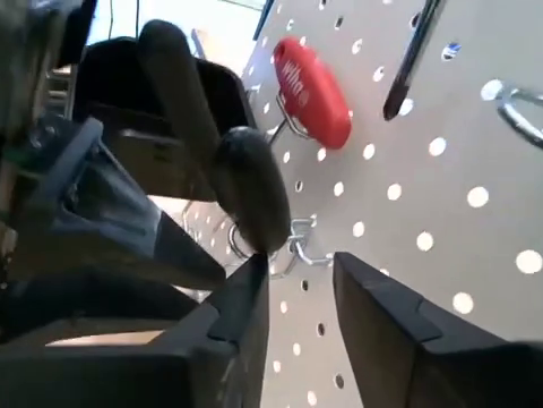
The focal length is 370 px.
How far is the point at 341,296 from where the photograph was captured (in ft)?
0.315

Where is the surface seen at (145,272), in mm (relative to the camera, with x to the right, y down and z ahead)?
(-43, 23, 125)

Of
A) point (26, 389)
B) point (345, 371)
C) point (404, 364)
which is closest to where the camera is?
point (26, 389)

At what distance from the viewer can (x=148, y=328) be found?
146 millimetres

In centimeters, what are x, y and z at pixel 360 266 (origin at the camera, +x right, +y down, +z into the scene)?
(2.3, 1.6, 9.4)

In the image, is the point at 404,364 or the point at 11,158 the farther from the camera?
the point at 11,158

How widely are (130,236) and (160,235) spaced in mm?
13

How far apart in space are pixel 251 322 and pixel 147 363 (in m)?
0.035

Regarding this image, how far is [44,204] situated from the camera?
0.102m

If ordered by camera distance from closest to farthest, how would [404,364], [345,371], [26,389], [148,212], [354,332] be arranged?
[26,389], [404,364], [354,332], [148,212], [345,371]

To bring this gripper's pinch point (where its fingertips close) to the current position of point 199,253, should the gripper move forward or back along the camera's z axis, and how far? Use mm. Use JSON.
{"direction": "forward", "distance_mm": 35}

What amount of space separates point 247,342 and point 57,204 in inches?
2.87

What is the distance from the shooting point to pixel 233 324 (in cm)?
6.5

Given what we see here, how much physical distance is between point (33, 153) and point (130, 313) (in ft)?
0.231

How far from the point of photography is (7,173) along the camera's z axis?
0.343 ft

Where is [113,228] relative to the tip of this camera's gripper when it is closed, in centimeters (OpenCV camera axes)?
(-6.1, -1.1, 0.9)

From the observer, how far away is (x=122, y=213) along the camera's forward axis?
5.04 inches

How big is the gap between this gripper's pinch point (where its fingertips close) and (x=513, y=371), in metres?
0.072

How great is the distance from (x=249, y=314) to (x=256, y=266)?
26mm

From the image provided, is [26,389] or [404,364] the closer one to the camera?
[26,389]

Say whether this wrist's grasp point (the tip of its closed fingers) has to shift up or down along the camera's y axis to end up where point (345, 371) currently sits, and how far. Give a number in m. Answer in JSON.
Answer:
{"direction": "down", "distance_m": 0.084}

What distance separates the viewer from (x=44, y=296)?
0.449 feet

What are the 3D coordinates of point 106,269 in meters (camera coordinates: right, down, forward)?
(-0.053, 0.021, 0.118)

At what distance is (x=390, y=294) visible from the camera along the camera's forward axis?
0.077 meters

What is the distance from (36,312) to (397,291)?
0.416 ft

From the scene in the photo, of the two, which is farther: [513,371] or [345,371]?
[345,371]

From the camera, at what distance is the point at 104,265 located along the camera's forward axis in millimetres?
116
